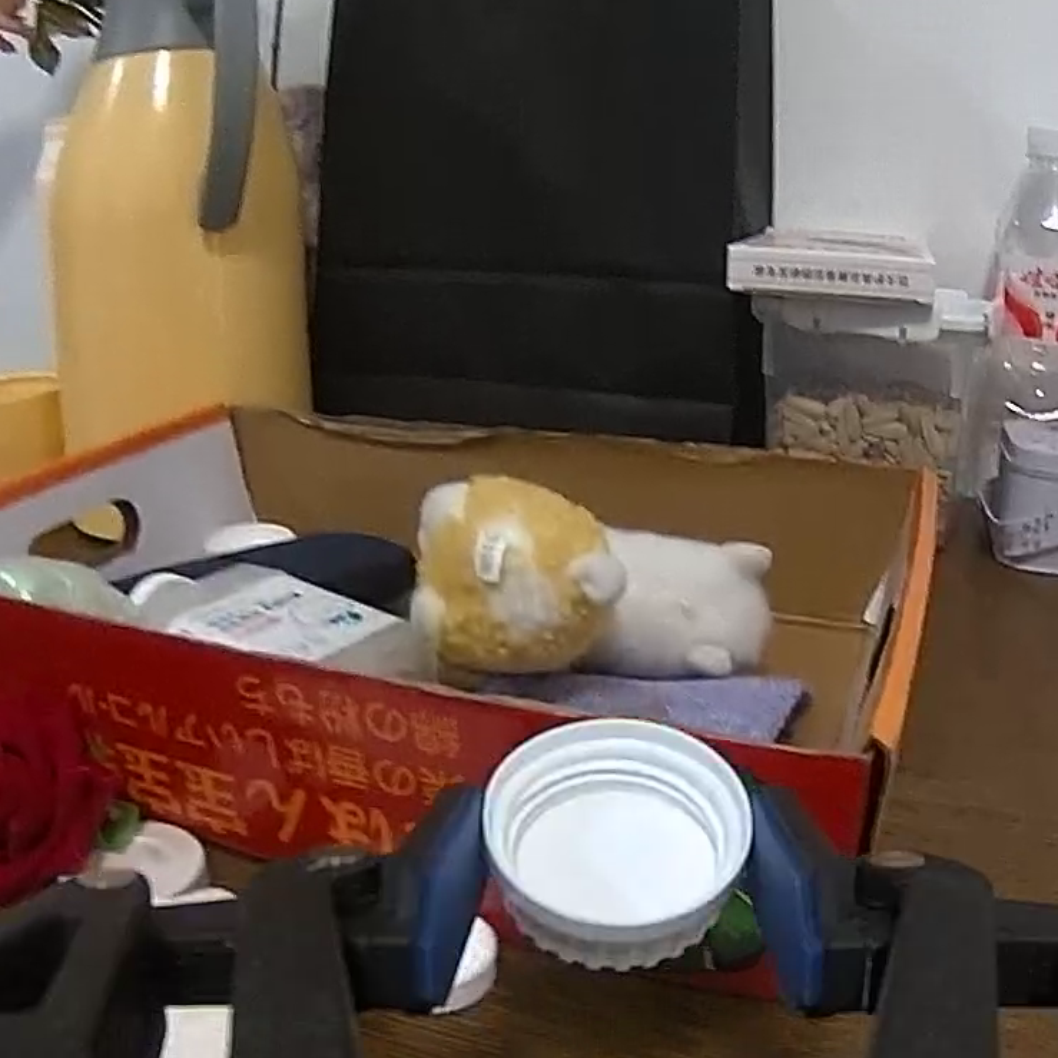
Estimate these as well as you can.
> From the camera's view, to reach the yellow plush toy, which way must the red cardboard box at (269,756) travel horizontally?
right
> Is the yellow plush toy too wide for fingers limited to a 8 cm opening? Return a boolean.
false
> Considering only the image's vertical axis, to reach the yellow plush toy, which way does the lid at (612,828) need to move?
up
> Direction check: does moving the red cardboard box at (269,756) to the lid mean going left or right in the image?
right
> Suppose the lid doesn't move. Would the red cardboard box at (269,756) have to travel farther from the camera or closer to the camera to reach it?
closer
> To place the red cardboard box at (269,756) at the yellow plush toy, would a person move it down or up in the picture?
up
